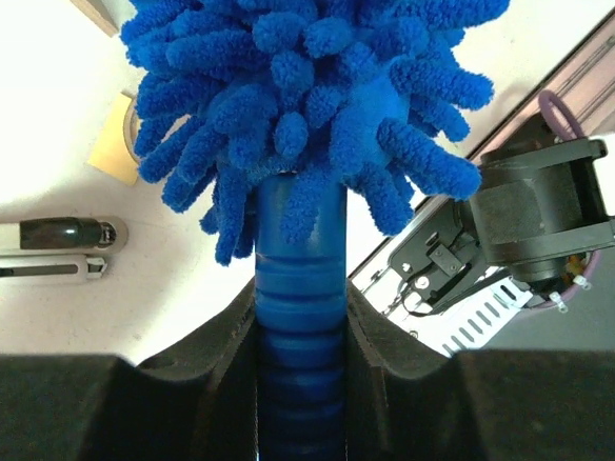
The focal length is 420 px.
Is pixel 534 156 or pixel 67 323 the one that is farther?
pixel 67 323

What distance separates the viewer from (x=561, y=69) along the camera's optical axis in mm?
385

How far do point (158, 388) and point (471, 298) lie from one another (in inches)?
14.96

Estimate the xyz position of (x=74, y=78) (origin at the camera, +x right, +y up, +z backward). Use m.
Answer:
(-0.233, 0.152, -0.410)

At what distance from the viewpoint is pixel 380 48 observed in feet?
0.294

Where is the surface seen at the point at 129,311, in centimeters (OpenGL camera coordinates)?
(-17.5, -7.9, -40.1)

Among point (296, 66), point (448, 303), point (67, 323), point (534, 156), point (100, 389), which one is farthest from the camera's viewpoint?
point (67, 323)

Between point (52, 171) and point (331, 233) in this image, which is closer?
point (331, 233)

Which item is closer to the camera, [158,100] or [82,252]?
[158,100]

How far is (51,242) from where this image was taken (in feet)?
1.152

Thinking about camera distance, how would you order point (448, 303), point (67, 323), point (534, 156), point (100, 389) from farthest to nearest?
point (67, 323)
point (448, 303)
point (534, 156)
point (100, 389)

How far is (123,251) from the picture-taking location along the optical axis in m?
0.403

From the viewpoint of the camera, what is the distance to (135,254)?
40.2cm

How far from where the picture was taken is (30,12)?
41.4cm

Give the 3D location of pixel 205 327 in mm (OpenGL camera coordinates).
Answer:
(-24, -23, -95)

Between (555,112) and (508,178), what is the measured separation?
172 millimetres

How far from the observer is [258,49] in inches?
3.51

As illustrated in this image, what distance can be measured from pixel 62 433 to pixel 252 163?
6.8 cm

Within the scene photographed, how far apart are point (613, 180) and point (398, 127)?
0.706ft

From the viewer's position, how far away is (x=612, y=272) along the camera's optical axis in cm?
37.6

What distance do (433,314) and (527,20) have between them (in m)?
0.289

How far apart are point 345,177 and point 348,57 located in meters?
0.026

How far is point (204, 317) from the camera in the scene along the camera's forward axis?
39.7 cm
